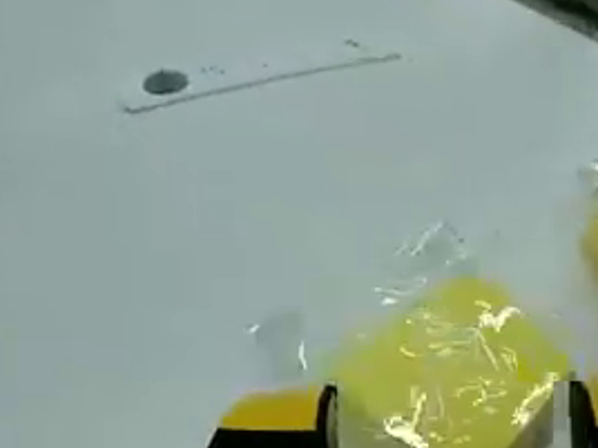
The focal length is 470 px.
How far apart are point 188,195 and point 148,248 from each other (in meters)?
0.049

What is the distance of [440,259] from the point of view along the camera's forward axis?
0.270m

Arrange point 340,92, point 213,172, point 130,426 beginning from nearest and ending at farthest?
point 130,426 < point 213,172 < point 340,92

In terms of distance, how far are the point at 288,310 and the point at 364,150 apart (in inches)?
6.11

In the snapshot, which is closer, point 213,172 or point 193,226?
point 193,226

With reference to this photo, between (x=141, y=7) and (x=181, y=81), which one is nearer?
(x=181, y=81)

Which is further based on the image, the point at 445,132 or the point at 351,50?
the point at 351,50

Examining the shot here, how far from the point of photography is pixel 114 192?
0.292m

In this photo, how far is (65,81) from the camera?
0.389m

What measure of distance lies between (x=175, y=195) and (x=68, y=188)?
0.078 meters

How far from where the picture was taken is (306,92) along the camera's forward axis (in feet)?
1.333

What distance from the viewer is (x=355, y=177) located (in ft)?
1.061

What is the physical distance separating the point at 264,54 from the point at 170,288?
29.0cm

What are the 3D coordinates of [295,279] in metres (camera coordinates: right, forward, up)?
(-0.003, 0.256, -0.030)

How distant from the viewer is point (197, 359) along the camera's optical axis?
8.50 inches

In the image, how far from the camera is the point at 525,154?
36.2cm

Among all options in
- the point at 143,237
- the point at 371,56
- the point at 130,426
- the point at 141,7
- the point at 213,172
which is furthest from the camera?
the point at 141,7

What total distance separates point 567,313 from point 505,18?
23.52 inches

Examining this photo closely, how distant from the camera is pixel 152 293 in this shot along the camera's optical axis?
0.791 ft

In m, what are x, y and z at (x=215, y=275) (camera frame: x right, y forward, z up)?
(-0.046, 0.254, -0.028)

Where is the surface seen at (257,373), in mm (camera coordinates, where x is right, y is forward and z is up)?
(-22, 213, -68)

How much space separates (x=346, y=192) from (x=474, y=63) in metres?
0.299

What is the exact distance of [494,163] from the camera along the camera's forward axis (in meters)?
0.349
